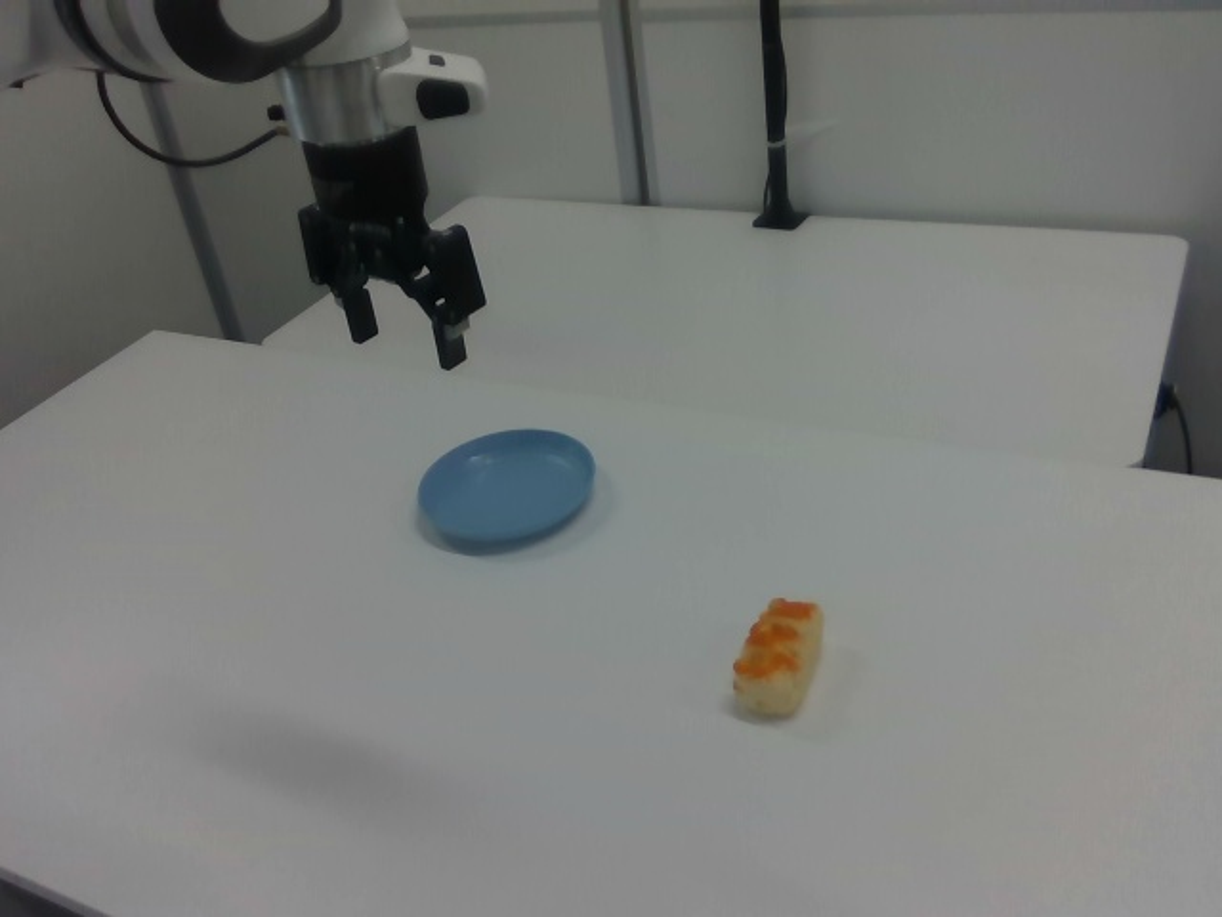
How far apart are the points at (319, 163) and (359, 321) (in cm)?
14.9
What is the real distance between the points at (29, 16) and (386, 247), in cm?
24.4
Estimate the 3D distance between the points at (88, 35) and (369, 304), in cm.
27.3
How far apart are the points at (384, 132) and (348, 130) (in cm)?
3.1
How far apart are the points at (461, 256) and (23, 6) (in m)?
0.29
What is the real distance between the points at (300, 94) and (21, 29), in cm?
15.4
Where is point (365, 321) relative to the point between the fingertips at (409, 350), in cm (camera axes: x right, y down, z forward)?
-3.6, -2.3, 1.6
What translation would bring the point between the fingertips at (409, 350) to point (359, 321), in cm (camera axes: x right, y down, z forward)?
-3.9, -2.2, 1.2
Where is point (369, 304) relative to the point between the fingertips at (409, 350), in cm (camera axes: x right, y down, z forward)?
-3.3, -3.6, 1.5
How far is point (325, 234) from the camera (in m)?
0.83
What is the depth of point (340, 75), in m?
0.70
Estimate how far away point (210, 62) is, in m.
0.63
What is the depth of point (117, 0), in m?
0.62
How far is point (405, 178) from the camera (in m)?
0.76
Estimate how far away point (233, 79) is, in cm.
64.4
